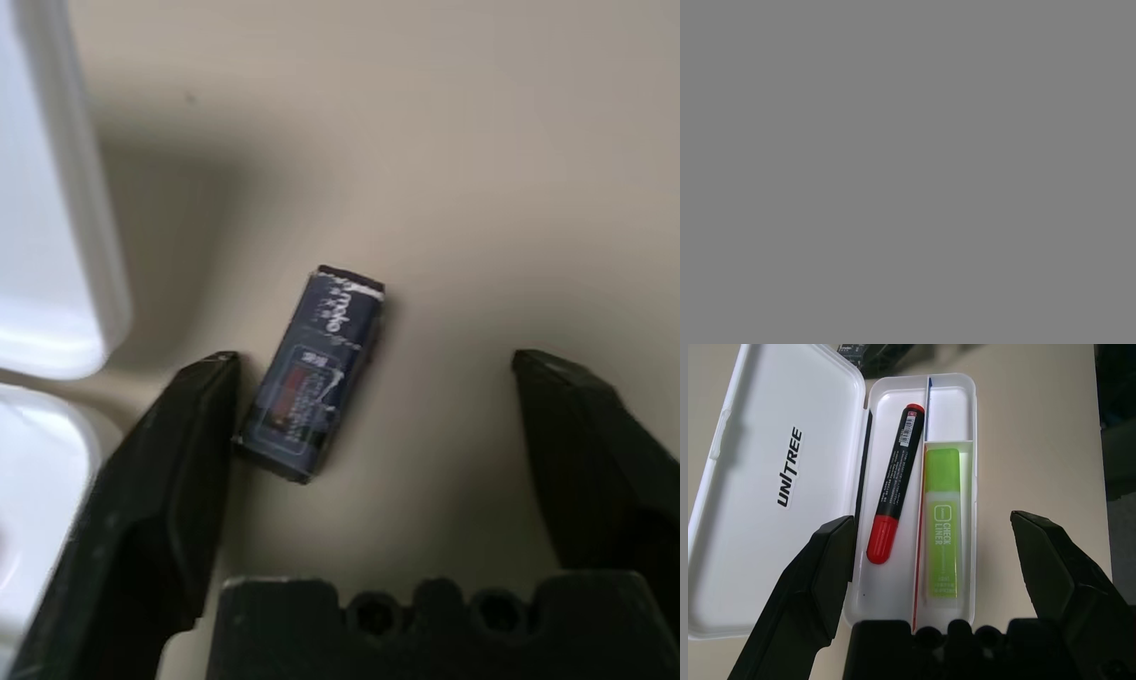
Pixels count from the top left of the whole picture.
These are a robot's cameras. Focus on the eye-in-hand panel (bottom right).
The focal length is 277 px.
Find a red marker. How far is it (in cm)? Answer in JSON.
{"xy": [896, 485], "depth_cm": 20.0}
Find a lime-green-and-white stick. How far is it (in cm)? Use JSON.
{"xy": [942, 526], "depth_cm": 19.0}
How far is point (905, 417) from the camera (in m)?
0.21
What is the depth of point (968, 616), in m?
0.18
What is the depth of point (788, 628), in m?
0.07
